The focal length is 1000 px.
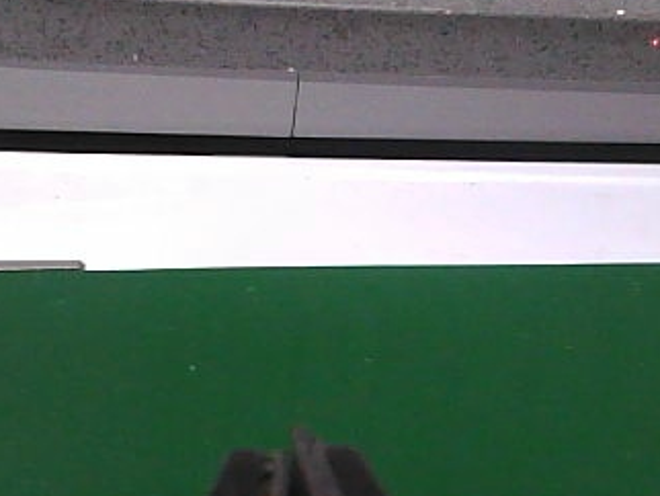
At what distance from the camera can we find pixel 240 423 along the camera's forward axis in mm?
338

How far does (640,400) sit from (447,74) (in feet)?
0.836

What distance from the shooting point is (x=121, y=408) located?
33.7 centimetres

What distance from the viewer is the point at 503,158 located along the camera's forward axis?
618 mm

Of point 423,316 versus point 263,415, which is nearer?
point 263,415

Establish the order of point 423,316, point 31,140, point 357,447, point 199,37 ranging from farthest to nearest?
1. point 31,140
2. point 199,37
3. point 423,316
4. point 357,447

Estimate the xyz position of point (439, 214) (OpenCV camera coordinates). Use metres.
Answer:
(0.061, -0.019, 0.566)

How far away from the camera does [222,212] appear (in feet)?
1.794

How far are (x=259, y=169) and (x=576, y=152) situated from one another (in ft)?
0.645

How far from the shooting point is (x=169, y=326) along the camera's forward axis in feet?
1.217

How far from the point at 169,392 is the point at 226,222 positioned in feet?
0.669

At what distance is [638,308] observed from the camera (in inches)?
16.08

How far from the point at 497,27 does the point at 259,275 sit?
0.231 metres

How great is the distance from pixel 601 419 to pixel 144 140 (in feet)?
1.080

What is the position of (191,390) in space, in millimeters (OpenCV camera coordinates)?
(-48, 50, 347)

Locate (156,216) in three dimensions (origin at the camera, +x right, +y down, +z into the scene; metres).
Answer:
(-0.093, -0.017, 0.537)

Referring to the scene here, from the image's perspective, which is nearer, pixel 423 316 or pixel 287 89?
pixel 423 316

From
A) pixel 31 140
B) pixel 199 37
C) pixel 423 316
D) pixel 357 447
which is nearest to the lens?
pixel 357 447

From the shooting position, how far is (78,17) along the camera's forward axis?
0.526 metres

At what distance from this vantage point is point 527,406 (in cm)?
35.8

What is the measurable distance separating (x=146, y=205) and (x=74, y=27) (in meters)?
0.100

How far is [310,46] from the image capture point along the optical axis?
55.0 centimetres
